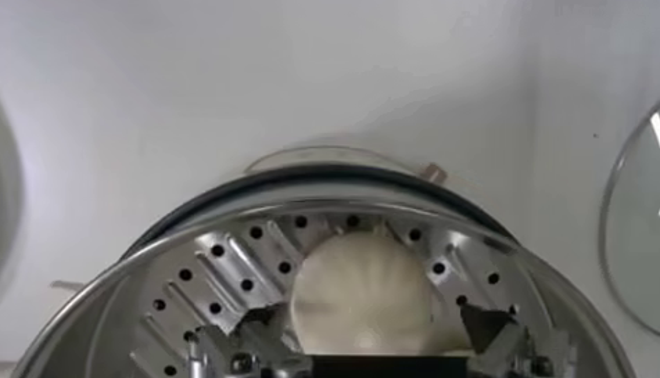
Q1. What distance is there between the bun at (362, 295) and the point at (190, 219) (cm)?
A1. approx. 8.6cm

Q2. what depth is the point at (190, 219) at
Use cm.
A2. approx. 18.9cm

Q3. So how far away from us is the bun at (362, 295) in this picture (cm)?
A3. approx. 21.7cm

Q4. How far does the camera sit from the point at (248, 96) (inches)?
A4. approx. 14.7in

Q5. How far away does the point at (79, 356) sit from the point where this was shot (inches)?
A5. approx. 9.4in

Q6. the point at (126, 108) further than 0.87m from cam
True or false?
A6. false

